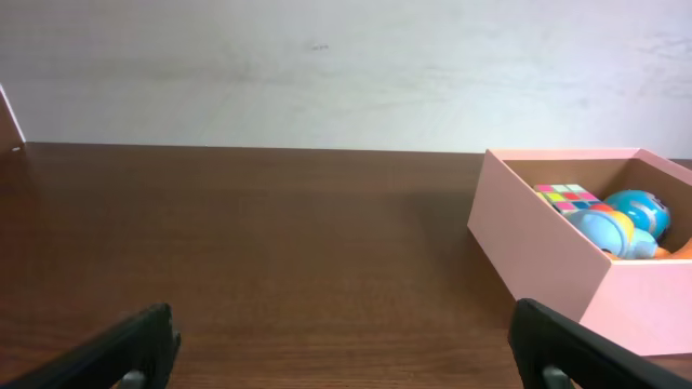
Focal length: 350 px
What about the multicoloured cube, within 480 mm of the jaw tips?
yes
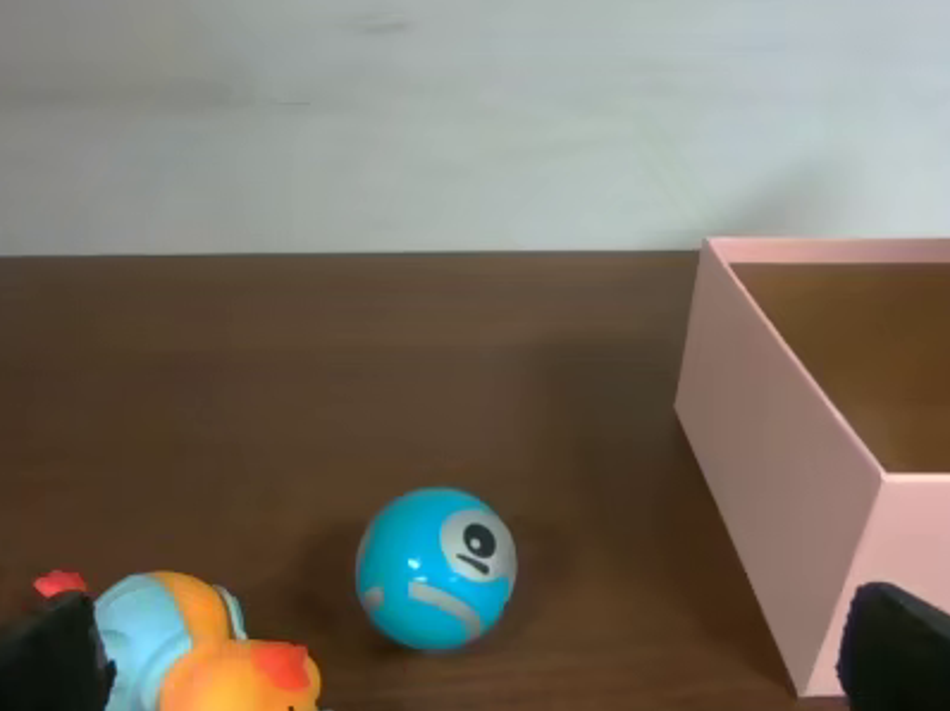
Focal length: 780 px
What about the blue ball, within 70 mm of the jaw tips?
no
